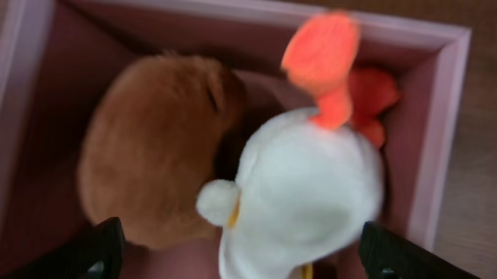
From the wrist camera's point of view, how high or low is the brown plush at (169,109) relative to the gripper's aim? I'd say 3.6 centimetres up.
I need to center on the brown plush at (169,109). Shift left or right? Looks like left.
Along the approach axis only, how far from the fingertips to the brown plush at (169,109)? Around 3.6 centimetres to go.
